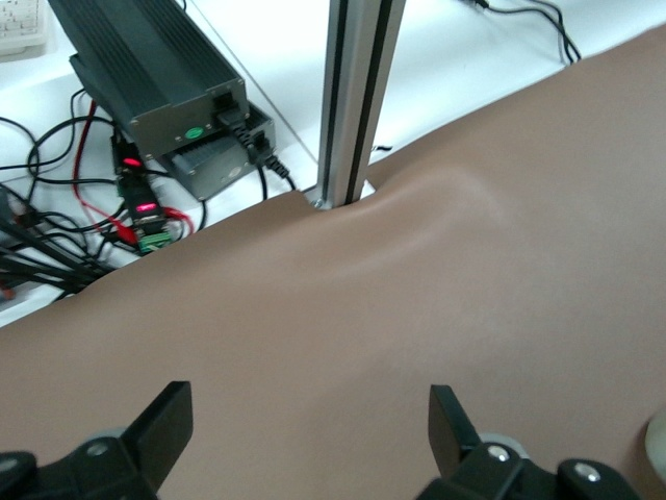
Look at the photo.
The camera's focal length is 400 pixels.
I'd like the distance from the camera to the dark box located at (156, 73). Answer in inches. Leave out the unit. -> 16
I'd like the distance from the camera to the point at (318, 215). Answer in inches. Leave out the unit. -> 18
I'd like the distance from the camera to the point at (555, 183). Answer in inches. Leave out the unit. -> 20
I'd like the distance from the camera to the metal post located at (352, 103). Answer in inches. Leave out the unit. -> 13
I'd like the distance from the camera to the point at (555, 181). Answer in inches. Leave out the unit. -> 20
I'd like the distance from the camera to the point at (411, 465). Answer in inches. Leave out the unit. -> 13
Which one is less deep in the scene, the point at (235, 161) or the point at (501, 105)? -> point at (235, 161)
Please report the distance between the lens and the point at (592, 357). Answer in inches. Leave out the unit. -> 16
